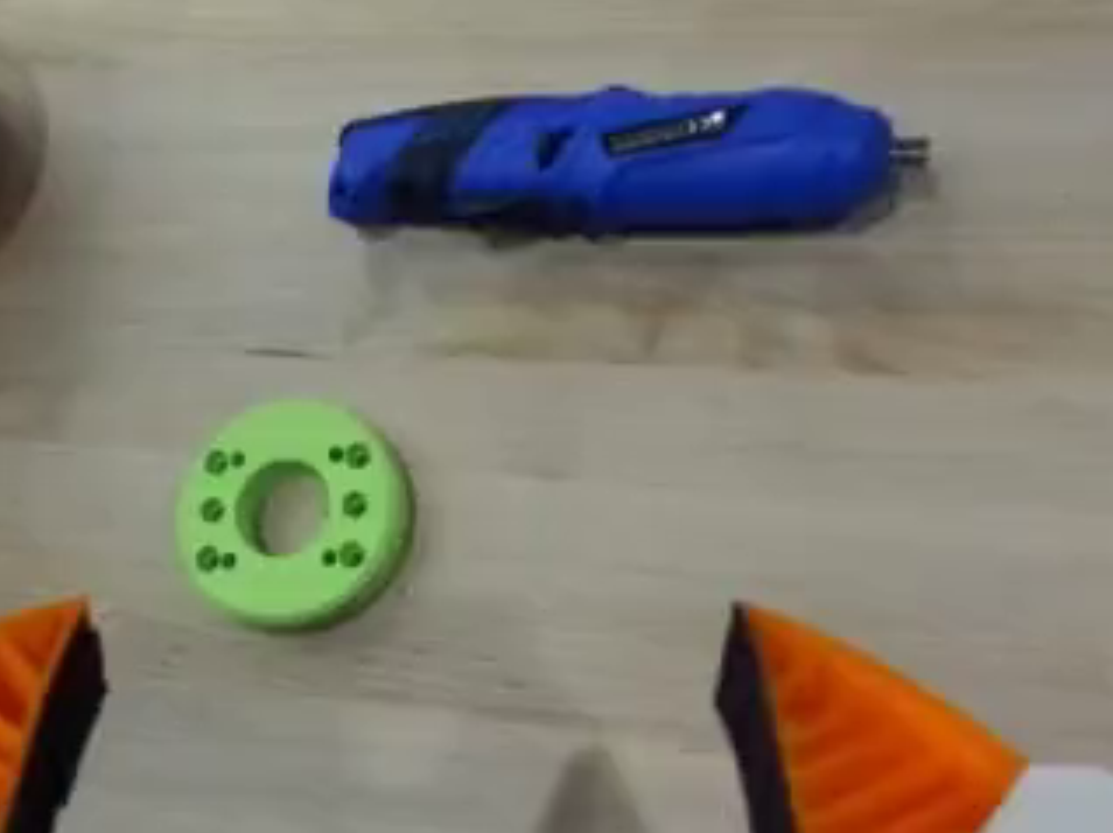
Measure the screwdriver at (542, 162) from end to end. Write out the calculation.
Actual size ~ 20.6 cm
Endpoints: (334, 162), (901, 162)
Size in the image = 901 - 334 = 567 px
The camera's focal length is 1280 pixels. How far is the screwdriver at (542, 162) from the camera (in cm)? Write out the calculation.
Distance = focal length * actual size / size in the image = 1280 * 20.6 / 567 = 46.5 cm
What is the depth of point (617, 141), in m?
0.456
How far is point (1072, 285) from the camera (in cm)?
43.9
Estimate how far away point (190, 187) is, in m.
0.557
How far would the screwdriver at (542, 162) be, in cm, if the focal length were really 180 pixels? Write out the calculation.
Distance = focal length * actual size / size in the image = 180 * 20.6 / 567 = 6.5 cm
